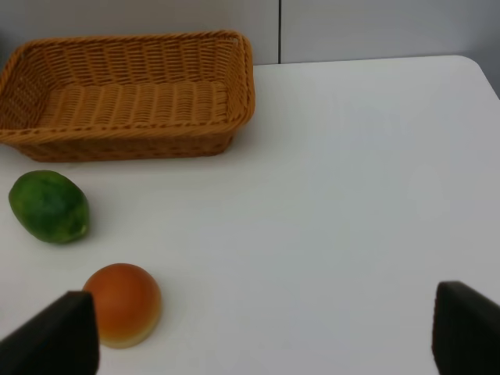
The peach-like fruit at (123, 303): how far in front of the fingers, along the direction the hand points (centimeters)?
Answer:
21.6 cm
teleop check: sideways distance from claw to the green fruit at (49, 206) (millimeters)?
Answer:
Left: 178 mm
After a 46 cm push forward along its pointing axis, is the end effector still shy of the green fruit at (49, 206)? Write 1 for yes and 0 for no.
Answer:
0
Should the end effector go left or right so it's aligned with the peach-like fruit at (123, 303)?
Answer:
Left
